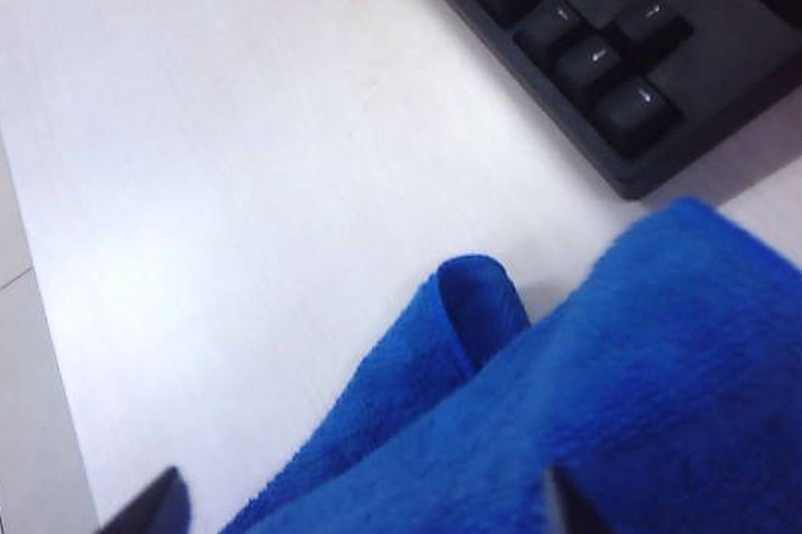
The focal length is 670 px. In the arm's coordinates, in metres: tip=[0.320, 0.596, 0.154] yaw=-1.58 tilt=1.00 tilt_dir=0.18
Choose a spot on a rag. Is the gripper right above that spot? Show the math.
Rag: pixel (659, 406)
Where the gripper would land: (509, 497)
Offset right in the image: about 0.042 m
Offset up in the image: about 0.013 m
Image right, in the arm's axes = (cos(yaw), sin(yaw)) = (cos(-1.58), sin(-1.58)) = (-0.009, -1.000)
Image up, in the arm's axes = (-sin(yaw), cos(yaw)) = (1.000, -0.009)
Move = offset right * image right + offset up * image up = 0.042 * (-0.009, -1.000) + 0.013 * (1.000, -0.009) = (0.013, -0.042) m
Target = tip + move = (0.320, 0.596) + (0.013, -0.042) = (0.333, 0.554) m
Distance to move = sqrt(0.013^2 + (-0.042)^2) = 0.044 m
Lined up (within 0.02 m)? 0.044 >= 0.02, so no
